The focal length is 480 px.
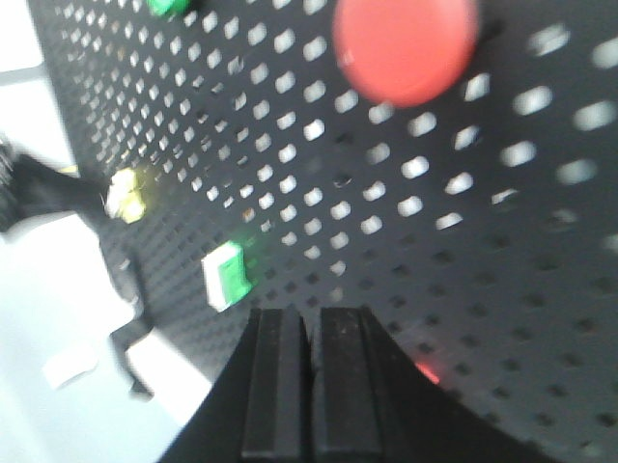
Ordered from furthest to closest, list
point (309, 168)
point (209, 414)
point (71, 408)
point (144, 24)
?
point (71, 408) → point (144, 24) → point (309, 168) → point (209, 414)

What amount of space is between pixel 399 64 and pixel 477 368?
124 millimetres

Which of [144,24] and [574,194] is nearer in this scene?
[574,194]

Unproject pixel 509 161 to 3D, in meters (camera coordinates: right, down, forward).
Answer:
(0.063, -0.017, 0.151)

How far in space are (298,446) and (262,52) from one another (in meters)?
0.179

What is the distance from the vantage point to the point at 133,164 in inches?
13.86

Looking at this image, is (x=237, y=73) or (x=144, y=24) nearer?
(x=237, y=73)

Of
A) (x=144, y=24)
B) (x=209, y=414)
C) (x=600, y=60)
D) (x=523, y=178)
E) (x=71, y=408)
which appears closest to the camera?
(x=209, y=414)

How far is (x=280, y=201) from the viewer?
9.48 inches

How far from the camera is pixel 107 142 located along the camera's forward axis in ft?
1.227

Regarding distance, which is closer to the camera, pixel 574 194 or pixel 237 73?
pixel 574 194

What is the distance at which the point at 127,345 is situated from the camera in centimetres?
46.4

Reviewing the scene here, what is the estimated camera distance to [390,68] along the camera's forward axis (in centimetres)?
14.2

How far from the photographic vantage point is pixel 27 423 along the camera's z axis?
124.9 cm

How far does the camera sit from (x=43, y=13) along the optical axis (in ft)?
1.211

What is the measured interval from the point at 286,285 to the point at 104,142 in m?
0.210

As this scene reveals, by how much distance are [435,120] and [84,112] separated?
1.052ft

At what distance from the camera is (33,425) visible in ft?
4.084

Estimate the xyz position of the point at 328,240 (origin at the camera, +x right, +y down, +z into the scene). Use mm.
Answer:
(9, 12, 226)

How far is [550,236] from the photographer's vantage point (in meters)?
0.151

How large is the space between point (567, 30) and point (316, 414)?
0.119m

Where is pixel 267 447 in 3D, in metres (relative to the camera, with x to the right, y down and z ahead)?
(-0.006, 0.032, 0.066)

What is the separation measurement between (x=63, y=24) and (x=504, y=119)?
33.5 cm
